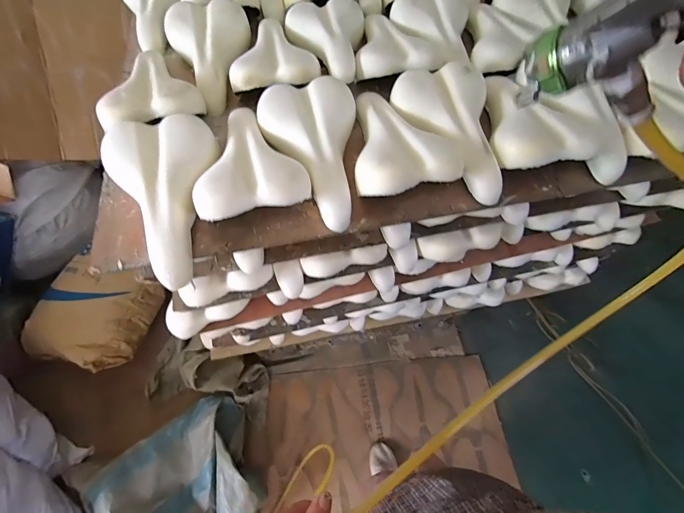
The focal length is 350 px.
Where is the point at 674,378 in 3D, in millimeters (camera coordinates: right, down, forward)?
(1187, 437, 1241)

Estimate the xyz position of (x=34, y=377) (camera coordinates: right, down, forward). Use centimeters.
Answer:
(-111.9, 44.1, 126.5)

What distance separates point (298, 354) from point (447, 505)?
89.6 cm

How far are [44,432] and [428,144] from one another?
4.618 ft

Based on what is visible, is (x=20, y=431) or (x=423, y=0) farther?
(x=20, y=431)

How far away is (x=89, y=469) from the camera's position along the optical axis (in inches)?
40.31

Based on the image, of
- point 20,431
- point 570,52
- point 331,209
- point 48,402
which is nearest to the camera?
point 570,52

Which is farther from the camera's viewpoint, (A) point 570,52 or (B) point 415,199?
(B) point 415,199

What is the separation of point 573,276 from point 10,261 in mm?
1832

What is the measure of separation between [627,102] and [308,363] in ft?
4.140

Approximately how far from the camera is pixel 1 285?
4.017ft

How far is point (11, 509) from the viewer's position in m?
0.862

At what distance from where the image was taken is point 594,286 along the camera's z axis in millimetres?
1096

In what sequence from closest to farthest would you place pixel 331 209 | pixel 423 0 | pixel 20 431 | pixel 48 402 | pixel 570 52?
pixel 570 52, pixel 331 209, pixel 423 0, pixel 20 431, pixel 48 402

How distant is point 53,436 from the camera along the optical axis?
110.9 cm

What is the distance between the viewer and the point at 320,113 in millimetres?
546

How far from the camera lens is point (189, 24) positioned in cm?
66.2

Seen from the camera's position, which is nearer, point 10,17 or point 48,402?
point 10,17

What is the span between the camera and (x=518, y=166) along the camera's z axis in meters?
0.508

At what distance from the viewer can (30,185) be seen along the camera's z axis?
118.2 centimetres

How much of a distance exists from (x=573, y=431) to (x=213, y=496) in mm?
1260

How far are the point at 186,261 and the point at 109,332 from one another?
898mm

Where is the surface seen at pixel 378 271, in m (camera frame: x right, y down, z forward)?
(0.074, 0.030, 0.697)
